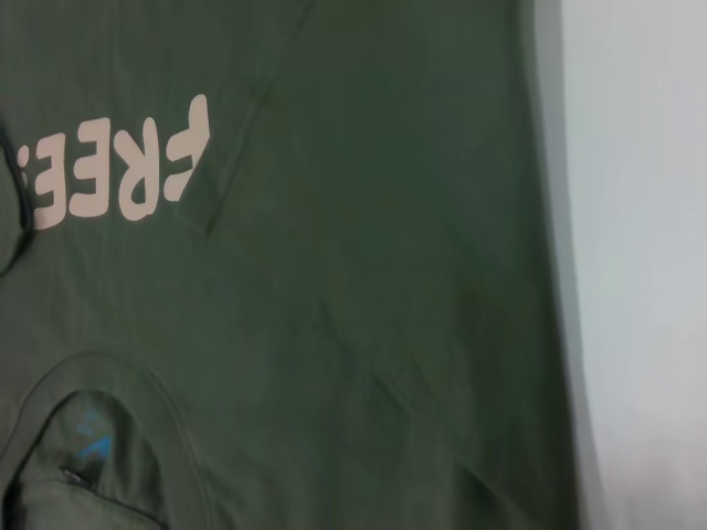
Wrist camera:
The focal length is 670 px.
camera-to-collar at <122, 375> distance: 332mm
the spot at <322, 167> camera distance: 269mm
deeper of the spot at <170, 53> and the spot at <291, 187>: the spot at <170, 53>
